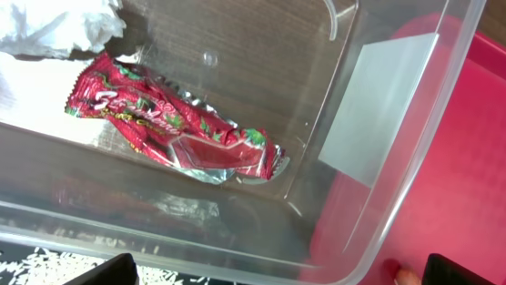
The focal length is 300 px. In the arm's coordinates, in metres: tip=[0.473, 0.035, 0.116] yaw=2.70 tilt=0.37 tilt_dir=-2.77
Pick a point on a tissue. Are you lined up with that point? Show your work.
Tissue: pixel (54, 26)
Going straight down, the gripper lands at: (235, 179)
Gap right in the image ~ -0.091 m
Gap up in the image ~ 0.089 m
Image right, in the arm's axes = (cos(yaw), sin(yaw)) = (cos(2.70), sin(2.70)) = (-0.904, 0.427)
Image up, in the arm's axes = (-sin(yaw), cos(yaw)) = (-0.427, -0.904)
Move = gap right * image right + gap up * image up = -0.091 * (-0.904, 0.427) + 0.089 * (-0.427, -0.904) = (0.044, -0.119) m
Target = tip + move = (0.473, 0.035) + (0.044, -0.119) = (0.517, -0.084) m
Distance to move = sqrt(0.044**2 + (-0.119)**2) = 0.127 m
Lined up (within 0.02 m)? 0.127 >= 0.02, so no
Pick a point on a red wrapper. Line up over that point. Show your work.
Red wrapper: pixel (173, 137)
Going straight down, the gripper lands at: (235, 179)
Gap right in the image ~ -0.040 m
Gap up in the image ~ 0.032 m
Image right, in the arm's axes = (cos(yaw), sin(yaw)) = (cos(2.70), sin(2.70)) = (-0.904, 0.427)
Image up, in the arm's axes = (-sin(yaw), cos(yaw)) = (-0.427, -0.904)
Move = gap right * image right + gap up * image up = -0.040 * (-0.904, 0.427) + 0.032 * (-0.427, -0.904) = (0.022, -0.046) m
Target = tip + move = (0.473, 0.035) + (0.022, -0.046) = (0.495, -0.011) m
Distance to move = sqrt(0.022**2 + (-0.046)**2) = 0.051 m
Lined up to begin with (within 0.02 m)? 0.051 >= 0.02, so no
